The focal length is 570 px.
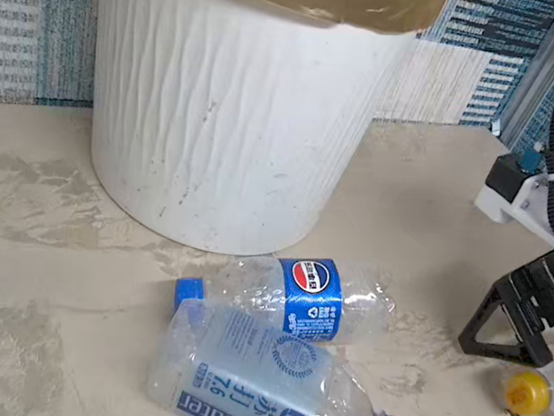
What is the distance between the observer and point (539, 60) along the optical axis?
840 mm

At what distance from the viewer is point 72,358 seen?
0.359m

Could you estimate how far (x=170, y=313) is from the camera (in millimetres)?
410

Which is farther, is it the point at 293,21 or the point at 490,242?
the point at 490,242

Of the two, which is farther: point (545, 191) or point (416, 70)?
point (416, 70)

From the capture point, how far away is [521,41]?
0.812 meters

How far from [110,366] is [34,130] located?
9.41 inches

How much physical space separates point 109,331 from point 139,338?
0.065ft

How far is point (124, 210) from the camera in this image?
0.472m

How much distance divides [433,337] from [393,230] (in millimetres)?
134

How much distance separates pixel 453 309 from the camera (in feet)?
1.697

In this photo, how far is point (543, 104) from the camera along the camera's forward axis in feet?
2.805

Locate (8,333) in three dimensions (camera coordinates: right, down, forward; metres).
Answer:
(-0.164, 0.073, 0.360)

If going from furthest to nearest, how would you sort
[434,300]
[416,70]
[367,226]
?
1. [416,70]
2. [367,226]
3. [434,300]

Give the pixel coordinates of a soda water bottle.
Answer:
[262, 388]

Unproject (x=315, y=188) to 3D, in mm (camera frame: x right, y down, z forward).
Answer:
(31, -14, 457)

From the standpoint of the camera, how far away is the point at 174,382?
1.087ft

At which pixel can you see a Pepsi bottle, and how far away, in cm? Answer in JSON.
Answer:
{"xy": [306, 300], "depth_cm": 38.6}

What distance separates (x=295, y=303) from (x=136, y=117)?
0.555 ft
